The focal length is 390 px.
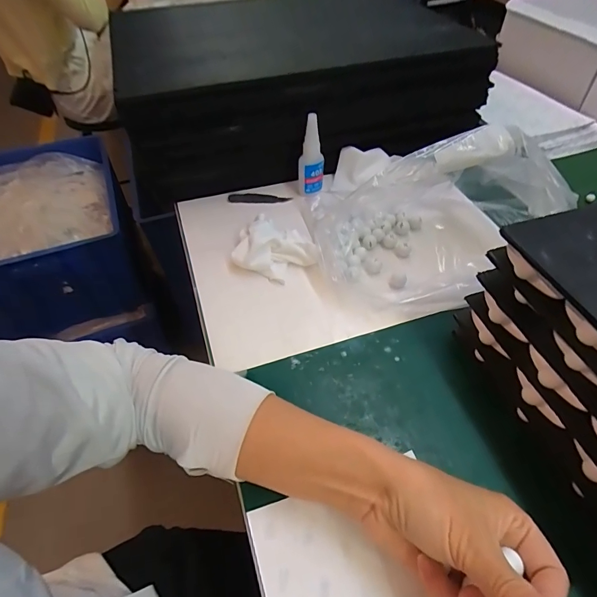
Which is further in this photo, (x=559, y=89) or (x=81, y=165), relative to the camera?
(x=81, y=165)

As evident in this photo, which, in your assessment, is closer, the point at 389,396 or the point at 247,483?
the point at 247,483

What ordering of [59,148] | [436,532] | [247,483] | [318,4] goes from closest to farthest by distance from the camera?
[436,532] < [247,483] < [318,4] < [59,148]

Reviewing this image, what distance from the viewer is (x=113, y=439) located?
27.8 cm

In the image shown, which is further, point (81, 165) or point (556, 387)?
point (81, 165)

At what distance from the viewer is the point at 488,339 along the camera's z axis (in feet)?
1.113

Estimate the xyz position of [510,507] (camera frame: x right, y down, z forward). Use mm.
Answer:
(127, 125, 235)

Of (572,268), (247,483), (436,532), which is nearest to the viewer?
(436,532)

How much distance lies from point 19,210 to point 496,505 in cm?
120.0

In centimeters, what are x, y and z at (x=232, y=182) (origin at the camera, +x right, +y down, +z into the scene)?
(-8.8, -15.5, 52.2)

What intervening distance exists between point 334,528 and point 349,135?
468 mm

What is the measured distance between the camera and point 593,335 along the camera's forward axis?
242 millimetres

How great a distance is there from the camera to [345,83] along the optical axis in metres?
0.475

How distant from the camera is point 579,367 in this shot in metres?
0.261

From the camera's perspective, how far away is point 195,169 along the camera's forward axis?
475 mm

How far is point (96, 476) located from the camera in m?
0.536

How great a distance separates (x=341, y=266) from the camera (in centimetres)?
43.4

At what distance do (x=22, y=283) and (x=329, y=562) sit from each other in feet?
3.228

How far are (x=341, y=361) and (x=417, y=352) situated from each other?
2.96 inches

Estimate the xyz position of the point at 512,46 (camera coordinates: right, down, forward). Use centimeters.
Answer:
(46.2, -54.3, 84.8)

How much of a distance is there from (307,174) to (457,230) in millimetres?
206

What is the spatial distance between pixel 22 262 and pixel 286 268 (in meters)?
0.743

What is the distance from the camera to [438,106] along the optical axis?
1.836 ft
